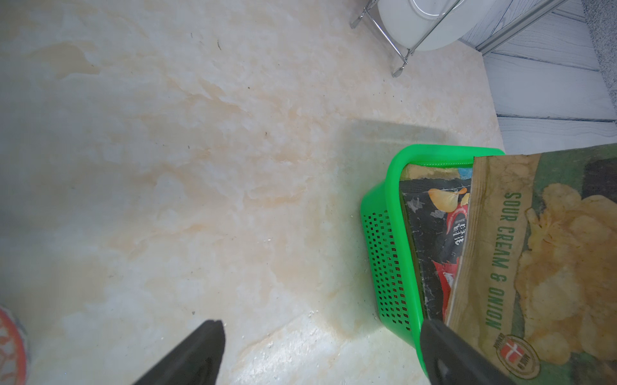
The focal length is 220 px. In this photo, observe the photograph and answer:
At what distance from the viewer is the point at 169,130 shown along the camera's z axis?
213 millimetres

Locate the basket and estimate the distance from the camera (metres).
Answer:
[394,186], 0.231 metres

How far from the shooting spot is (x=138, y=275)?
0.606 feet

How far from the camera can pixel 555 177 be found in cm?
19.1

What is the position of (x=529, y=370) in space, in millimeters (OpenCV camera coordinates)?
(178, 130, 179)

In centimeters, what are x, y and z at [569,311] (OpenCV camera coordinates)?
(20.2, 8.0, 17.0)

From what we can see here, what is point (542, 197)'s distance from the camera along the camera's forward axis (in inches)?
7.71

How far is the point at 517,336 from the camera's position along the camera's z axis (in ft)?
0.618

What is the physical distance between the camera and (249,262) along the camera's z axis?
0.233m

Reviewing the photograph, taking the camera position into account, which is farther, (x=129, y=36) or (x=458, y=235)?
(x=458, y=235)

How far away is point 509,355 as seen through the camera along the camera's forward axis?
18.9 cm

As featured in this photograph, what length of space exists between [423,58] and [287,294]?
54.1 centimetres

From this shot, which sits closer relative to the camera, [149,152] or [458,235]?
[149,152]

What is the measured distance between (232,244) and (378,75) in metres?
0.367

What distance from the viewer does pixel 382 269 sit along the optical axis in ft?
0.909

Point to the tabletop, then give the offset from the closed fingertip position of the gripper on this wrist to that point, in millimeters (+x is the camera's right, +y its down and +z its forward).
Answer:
[200,166], offset (-119, -86, 127)

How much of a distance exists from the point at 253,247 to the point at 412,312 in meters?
0.176

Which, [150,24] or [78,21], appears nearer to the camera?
[78,21]

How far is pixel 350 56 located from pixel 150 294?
1.329 feet
